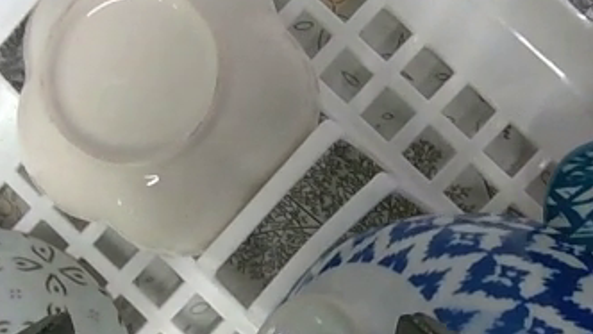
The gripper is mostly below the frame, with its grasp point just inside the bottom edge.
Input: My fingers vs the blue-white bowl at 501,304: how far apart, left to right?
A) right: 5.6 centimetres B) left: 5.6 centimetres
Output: A)
